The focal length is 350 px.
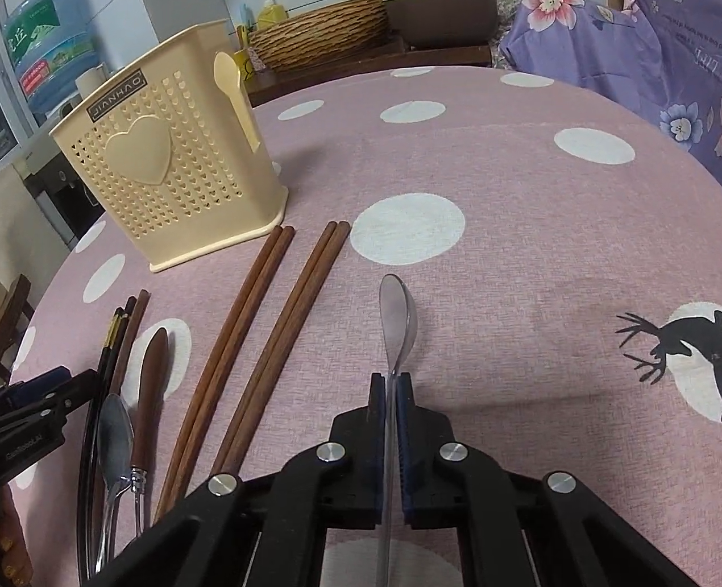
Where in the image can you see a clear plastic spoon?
(398, 315)

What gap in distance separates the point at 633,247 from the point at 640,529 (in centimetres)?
14.6

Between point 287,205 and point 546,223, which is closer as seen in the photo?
point 546,223

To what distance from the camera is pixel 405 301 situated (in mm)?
167

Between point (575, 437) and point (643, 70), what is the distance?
0.809 m

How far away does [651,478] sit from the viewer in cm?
8.1

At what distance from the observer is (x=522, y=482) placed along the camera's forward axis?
0.069 metres

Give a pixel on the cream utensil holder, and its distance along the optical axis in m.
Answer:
(173,154), 0.191 m

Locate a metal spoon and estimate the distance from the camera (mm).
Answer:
(115, 439), 144 mm

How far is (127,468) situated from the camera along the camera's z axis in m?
0.139

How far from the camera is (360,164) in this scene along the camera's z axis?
27.7 cm

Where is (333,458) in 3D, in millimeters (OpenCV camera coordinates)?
(-7, 39, 76)

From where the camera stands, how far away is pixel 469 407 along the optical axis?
0.127 meters

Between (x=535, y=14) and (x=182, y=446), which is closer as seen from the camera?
(x=182, y=446)

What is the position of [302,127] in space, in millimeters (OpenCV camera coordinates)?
(-75, -201, 389)

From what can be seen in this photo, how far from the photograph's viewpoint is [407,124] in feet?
1.027

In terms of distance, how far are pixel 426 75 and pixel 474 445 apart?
49.0 cm

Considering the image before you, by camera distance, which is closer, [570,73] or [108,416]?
[108,416]

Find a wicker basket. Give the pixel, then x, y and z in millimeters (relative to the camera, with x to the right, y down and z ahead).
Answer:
(320, 36), at (-101, -567, 617)

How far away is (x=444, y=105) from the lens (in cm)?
33.0

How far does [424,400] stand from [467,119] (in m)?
0.273
